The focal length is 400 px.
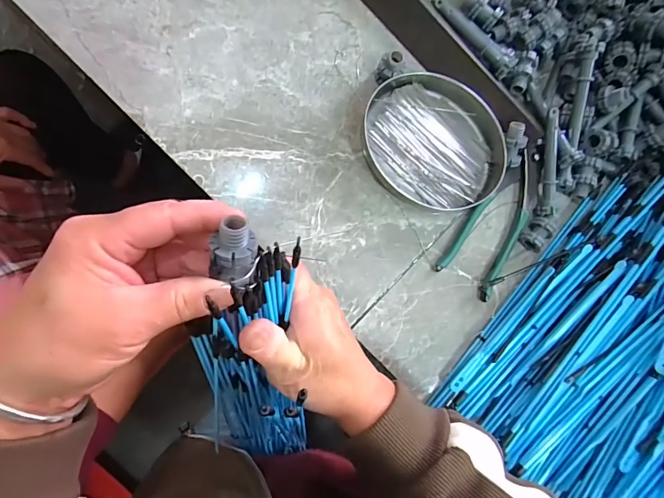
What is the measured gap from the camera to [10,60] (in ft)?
1.957

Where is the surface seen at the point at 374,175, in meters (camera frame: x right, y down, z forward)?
(0.040, -0.069, 0.379)

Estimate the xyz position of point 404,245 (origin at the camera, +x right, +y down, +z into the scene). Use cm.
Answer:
(6.9, -0.3, 38.1)

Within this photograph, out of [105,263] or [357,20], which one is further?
[357,20]

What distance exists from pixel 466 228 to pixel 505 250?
0.043 metres

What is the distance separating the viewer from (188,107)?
1.181 ft

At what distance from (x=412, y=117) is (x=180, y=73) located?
215mm

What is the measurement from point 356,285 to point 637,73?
0.336 meters

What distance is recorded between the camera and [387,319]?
1.226 feet

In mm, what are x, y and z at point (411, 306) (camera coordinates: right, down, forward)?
(74, 54, 378)

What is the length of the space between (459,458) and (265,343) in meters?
0.140

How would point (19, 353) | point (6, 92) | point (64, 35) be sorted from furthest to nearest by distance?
point (6, 92), point (64, 35), point (19, 353)

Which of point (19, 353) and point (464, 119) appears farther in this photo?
point (464, 119)

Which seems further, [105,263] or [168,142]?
[168,142]

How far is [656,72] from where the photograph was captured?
0.376 meters

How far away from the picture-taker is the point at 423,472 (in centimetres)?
24.0

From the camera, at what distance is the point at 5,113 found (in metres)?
0.540

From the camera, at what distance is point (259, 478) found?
1.003 ft

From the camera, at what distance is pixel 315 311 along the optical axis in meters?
0.236

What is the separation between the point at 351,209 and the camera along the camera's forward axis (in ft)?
1.229

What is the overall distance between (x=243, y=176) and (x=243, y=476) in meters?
0.245

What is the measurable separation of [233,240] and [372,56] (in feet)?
0.902

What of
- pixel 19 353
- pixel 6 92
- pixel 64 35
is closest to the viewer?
pixel 19 353
